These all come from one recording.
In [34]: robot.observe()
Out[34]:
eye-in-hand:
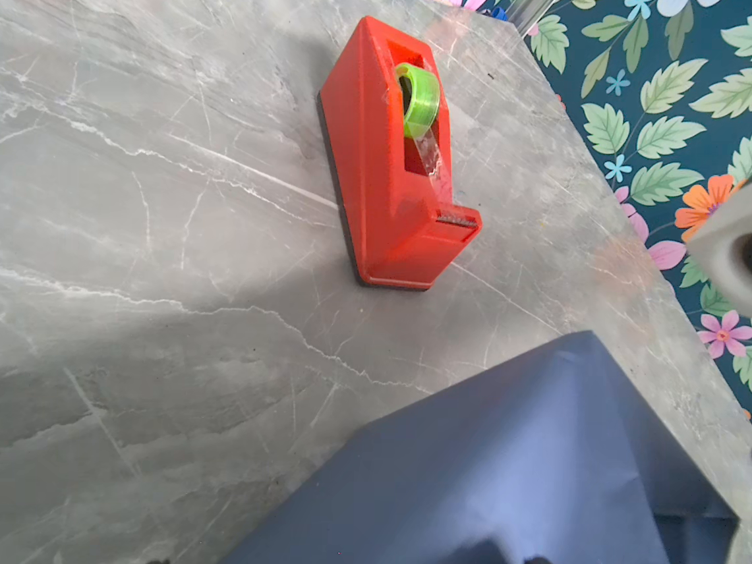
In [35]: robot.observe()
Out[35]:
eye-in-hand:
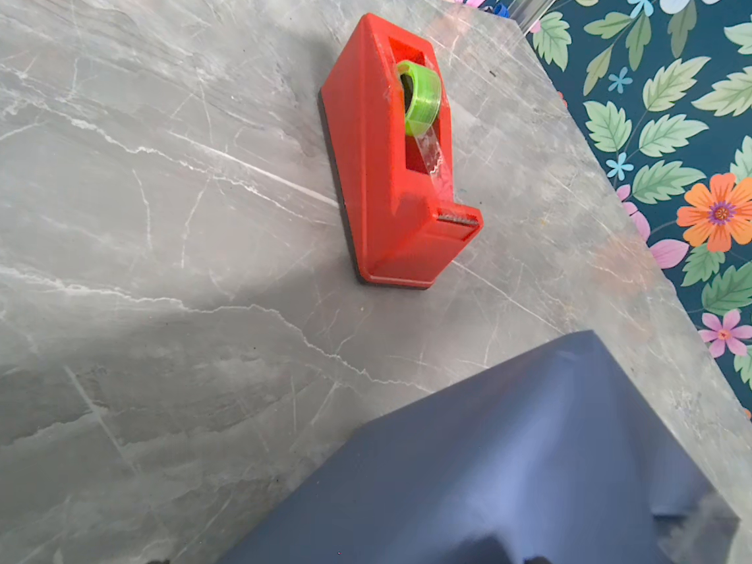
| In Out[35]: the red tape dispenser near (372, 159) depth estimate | 27 centimetres. |
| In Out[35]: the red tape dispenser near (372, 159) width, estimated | 8 centimetres. |
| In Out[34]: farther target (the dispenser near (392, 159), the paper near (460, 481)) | The dispenser. |
